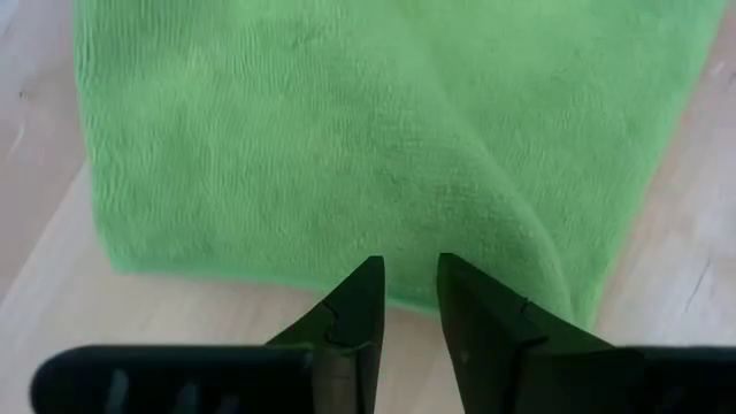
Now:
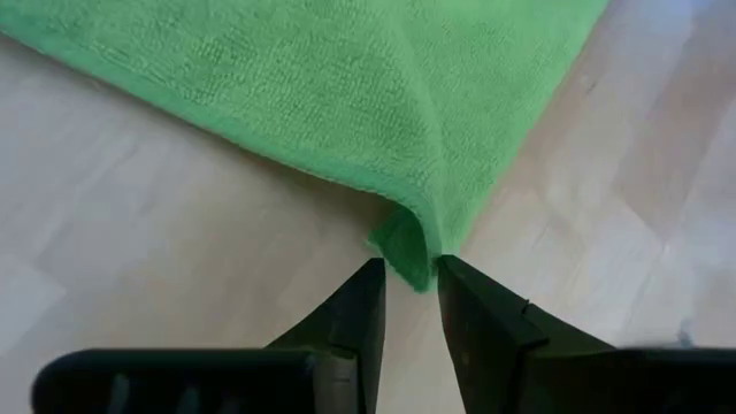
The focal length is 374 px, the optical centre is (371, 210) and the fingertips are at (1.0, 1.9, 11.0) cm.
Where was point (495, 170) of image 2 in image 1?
[611, 244]
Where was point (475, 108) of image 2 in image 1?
[571, 178]
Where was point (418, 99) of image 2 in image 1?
[499, 192]
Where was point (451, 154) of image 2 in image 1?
[552, 237]
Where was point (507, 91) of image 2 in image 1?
[609, 145]
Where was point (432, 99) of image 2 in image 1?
[517, 185]
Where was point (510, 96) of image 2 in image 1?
[613, 149]
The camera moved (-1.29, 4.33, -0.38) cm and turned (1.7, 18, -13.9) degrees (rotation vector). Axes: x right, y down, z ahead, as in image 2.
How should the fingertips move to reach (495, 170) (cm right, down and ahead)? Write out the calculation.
Same point in image 1: (611, 244)
Lens distortion: small
With the camera's turn undone = (611, 244) rotated by (-1.7, -18, 13.9) degrees = (457, 287)
Shift in y = 287 - 170 = 117 px
Pixels from centre = 287 - 210 = 77 px
Depth = (focal length × move down - pixels from centre × move ahead) / shift = (374 × 4.33 - 77 × (-0.38)) / 117 = (1619.42 - (-29.26)) / 117 = 1648.68 / 117 = 14.1 cm
Right of the camera = (x - centre x) × depth / focal length = (495 - 371) × 14.1 / 374 = 4.7 cm
Down from the camera = (y - centre y) × depth / focal length = (170 - 210) × 14.1 / 374 = -1.5 cm
Offset = (right, down, depth) - fingertips = (4.7, -1.5, 14.1) - (1.0, 1.9, 11.0) = (3.7, -3.4, 3.1) cm
Between the fingers? no
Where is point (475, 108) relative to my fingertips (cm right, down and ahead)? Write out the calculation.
Same point in image 1: (571, 178)
Lens distortion: small
With the camera's turn undone = (571, 178) rotated by (-1.7, -18, 13.9) degrees = (439, 222)
Shift in y = 222 - 108 = 114 px
Pixels from centre = 222 - 210 = 12 px
Depth = (focal length × move down - pixels from centre × move ahead) / shift = (374 × 4.33 - 12 × (-0.38)) / 114 = (1619.42 - (-4.56)) / 114 = 1623.98 / 114 = 14.2 cm
Right of the camera = (x - centre x) × depth / focal length = (475 - 371) × 14.2 / 374 = 3.9 cm
Down from the camera = (y - centre y) × depth / focal length = (108 - 210) × 14.2 / 374 = -3.9 cm
Offset = (right, down, depth) - fingertips = (3.9, -3.9, 14.2) - (1.0, 1.9, 11.0) = (2.9, -5.8, 3.2) cm
Between the fingers? no
